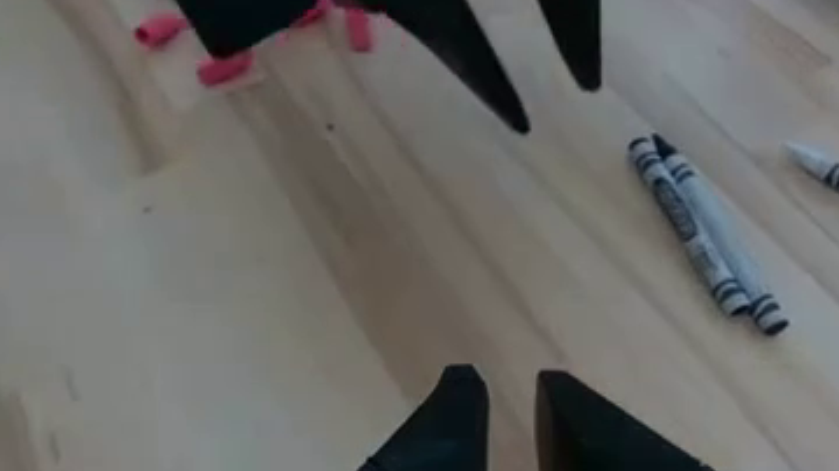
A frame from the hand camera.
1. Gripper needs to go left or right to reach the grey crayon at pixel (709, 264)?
My answer: right.
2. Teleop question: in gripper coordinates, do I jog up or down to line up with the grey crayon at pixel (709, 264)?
It's down.
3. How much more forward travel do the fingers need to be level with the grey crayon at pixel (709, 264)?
Approx. 0.15 m.
